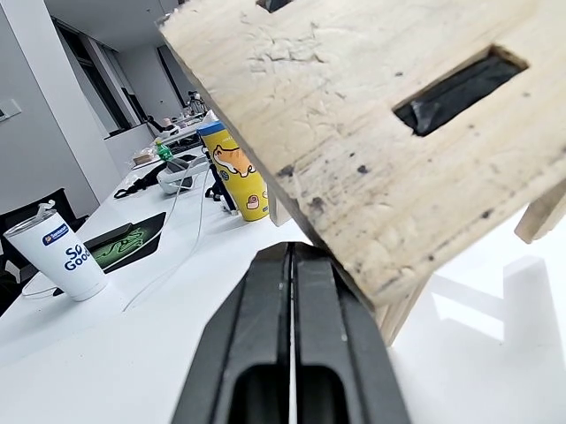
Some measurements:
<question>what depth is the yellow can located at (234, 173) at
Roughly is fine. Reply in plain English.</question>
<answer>The yellow can located at (234, 173) lies at roughly 520 mm from the camera.</answer>
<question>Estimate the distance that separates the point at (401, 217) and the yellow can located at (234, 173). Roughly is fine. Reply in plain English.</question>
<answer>Going straight from the point at (401, 217) to the yellow can located at (234, 173) covers 479 mm.</answer>
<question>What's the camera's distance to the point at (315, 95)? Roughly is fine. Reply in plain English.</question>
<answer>The z-distance from the camera to the point at (315, 95) is 90 mm.</answer>
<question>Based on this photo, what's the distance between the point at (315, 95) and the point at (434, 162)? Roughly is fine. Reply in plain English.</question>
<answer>The direct distance between the point at (315, 95) and the point at (434, 162) works out to 44 mm.</answer>
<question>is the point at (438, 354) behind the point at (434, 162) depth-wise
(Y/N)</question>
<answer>Y</answer>
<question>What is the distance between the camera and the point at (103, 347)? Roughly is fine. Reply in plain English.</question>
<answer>The estimated depth of the point at (103, 347) from the camera is 377 mm.</answer>
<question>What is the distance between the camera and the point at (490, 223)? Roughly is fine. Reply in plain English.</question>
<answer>The distance between the lens and the point at (490, 223) is 71 mm.</answer>
